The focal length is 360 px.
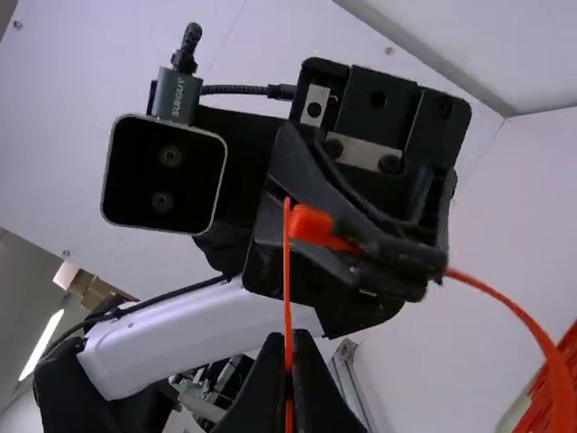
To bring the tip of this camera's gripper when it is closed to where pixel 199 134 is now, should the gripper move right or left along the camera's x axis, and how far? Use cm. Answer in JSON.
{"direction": "left", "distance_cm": 3.5}

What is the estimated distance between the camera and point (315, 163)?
10.1 cm

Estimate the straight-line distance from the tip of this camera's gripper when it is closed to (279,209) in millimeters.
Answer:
46

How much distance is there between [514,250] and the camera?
55.3cm

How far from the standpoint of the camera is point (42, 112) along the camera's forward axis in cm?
72.6

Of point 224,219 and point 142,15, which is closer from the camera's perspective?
point 224,219

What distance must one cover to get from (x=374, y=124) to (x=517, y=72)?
68.5cm

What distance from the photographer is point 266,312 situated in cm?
24.3

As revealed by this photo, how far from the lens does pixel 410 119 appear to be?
0.136m

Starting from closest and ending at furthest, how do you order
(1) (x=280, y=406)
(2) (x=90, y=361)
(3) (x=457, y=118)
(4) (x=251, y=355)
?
1. (1) (x=280, y=406)
2. (3) (x=457, y=118)
3. (2) (x=90, y=361)
4. (4) (x=251, y=355)

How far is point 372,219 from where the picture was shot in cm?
7.9

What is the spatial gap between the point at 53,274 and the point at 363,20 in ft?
13.397

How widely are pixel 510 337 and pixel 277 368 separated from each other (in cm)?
52.3

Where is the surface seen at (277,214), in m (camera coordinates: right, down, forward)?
(-0.004, -0.002, 0.120)

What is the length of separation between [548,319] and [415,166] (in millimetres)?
450

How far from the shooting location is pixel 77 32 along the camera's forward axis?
2.306 ft

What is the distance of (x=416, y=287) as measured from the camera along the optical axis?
2.64 inches

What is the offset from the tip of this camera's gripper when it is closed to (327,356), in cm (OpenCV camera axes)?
(9.1, 29.2, 75.3)

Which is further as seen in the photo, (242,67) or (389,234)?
(242,67)

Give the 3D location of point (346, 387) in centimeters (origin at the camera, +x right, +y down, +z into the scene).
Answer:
(11.9, 34.7, 73.3)

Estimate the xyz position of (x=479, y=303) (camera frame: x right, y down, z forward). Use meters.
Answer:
(0.304, 0.133, 0.563)

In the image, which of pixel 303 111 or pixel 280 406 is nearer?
pixel 280 406

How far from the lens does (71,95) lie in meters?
0.723

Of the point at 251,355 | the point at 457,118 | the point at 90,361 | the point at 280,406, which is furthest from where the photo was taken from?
the point at 251,355

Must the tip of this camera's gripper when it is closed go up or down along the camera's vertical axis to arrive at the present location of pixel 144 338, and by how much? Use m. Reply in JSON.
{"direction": "down", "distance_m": 0.051}

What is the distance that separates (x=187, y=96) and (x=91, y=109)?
28.53 inches

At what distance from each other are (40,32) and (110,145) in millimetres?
802
